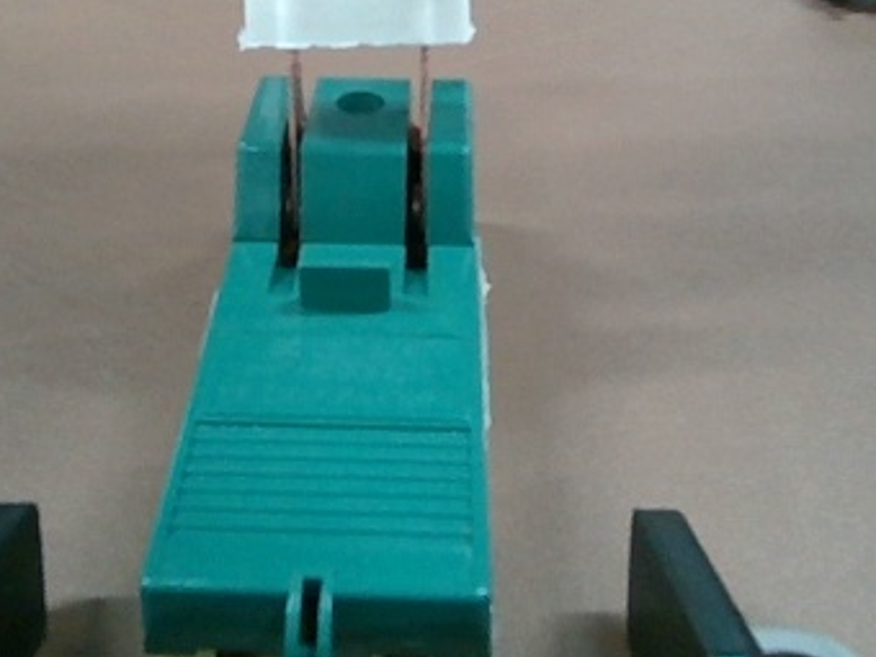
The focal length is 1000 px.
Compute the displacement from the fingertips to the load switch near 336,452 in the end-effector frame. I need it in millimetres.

2 to the right / 29 up / 24 back

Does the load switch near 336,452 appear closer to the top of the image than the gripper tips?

yes

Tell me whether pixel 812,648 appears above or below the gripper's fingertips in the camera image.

below

